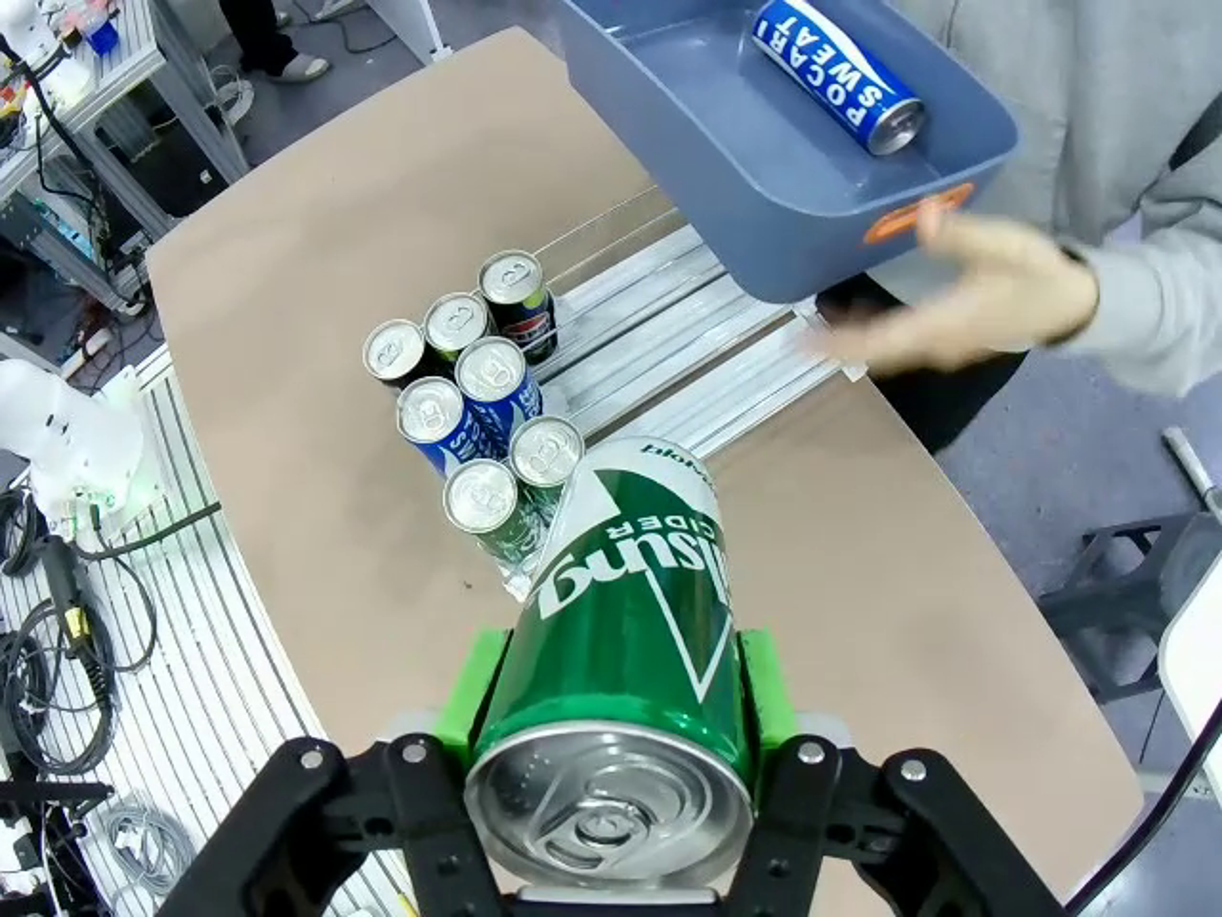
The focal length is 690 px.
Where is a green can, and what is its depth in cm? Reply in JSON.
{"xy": [608, 778], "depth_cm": 9.6}
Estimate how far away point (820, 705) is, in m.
0.53
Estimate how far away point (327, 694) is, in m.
0.56
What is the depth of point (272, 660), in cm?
71.3
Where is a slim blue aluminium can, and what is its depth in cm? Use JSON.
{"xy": [440, 425], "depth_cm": 47.3}
